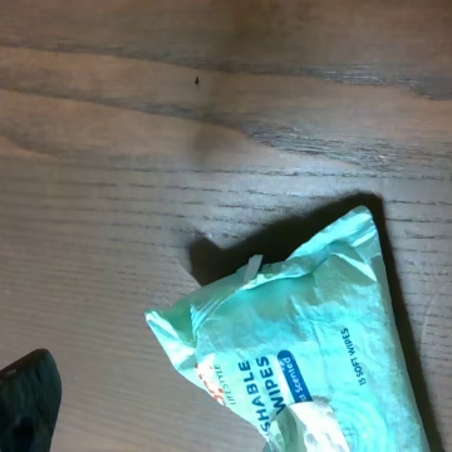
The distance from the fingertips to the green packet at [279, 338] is 2.2 centimetres.
